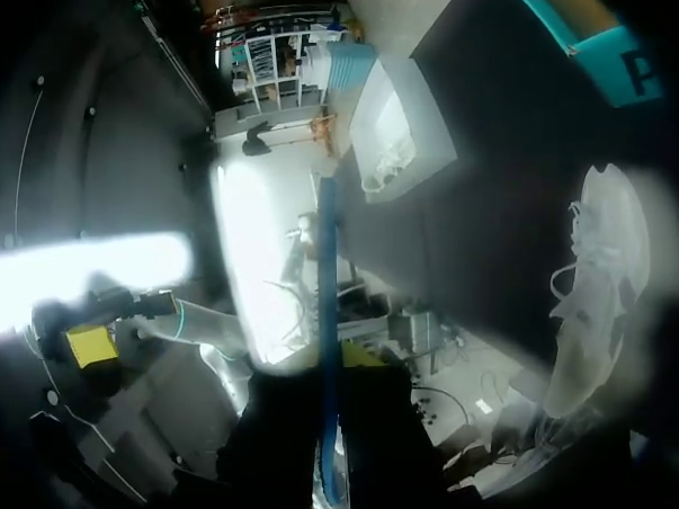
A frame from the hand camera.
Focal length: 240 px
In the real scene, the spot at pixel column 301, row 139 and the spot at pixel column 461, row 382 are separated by 4.99 meters, point to point.
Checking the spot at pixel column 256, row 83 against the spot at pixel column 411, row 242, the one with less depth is the spot at pixel column 411, row 242.
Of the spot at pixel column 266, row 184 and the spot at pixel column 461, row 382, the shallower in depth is the spot at pixel column 461, row 382.
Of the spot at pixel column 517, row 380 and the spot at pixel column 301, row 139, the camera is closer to the spot at pixel column 517, row 380.
